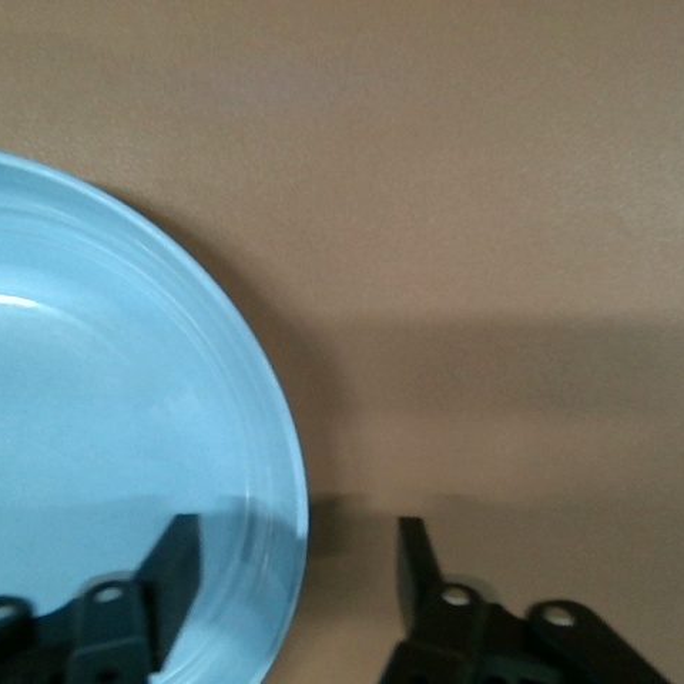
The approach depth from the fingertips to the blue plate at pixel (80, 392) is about 0.9 cm.
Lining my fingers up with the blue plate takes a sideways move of 6.7 cm to the left.
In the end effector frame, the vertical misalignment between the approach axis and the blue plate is 4.4 cm up.
